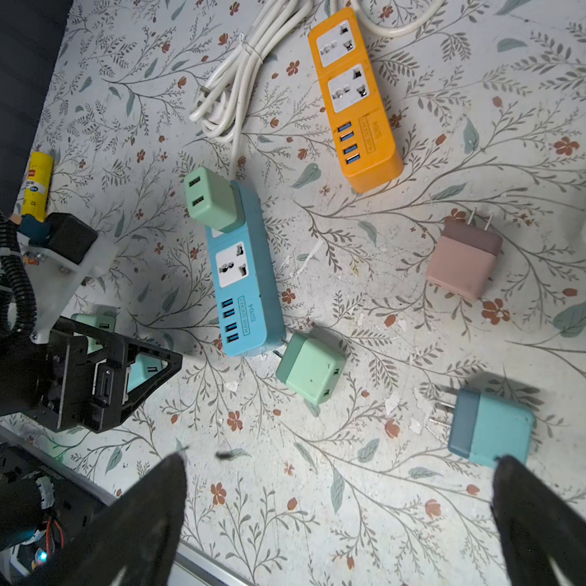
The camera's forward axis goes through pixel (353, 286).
Question: Tell me the x, y, z offset in centimetres from the gripper's fingertips to the teal plug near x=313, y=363, along camera axes x right, y down, z forward.
Answer: (-2.1, 0.8, 17.1)

